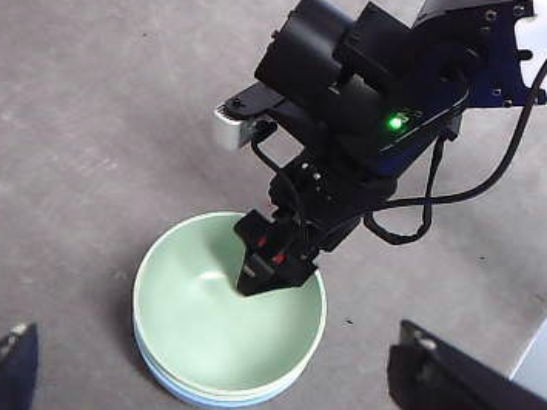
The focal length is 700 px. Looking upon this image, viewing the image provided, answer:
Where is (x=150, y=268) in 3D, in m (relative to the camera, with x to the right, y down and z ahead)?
(-0.094, 0.049, 0.526)

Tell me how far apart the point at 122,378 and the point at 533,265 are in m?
0.40

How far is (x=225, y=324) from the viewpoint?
554 mm

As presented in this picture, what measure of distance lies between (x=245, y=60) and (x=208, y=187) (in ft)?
0.63

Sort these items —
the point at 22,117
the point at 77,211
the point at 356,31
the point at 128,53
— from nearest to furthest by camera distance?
1. the point at 356,31
2. the point at 77,211
3. the point at 22,117
4. the point at 128,53

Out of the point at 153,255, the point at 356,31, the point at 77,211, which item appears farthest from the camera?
the point at 77,211

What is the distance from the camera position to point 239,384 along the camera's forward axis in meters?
0.51

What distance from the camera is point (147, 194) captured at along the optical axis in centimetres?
64.7

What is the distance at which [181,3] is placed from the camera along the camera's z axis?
2.705 ft

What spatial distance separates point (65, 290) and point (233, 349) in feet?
0.49

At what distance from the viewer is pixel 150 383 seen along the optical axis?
20.94 inches

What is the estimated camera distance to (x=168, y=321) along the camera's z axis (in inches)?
21.26

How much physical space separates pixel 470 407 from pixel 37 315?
0.50 meters

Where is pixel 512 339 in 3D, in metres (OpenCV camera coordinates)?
(0.206, 0.117, 0.629)

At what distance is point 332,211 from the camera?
1.562 ft

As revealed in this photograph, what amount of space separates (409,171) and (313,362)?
25.2 centimetres

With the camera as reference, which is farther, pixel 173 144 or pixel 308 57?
pixel 173 144

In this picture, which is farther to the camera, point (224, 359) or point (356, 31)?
point (224, 359)

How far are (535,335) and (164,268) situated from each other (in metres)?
0.33

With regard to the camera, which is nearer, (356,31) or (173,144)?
(356,31)

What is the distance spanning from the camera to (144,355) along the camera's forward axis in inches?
19.56

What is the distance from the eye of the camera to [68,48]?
743 mm

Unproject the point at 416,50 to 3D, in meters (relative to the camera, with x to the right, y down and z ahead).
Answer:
(0.080, -0.087, 0.402)
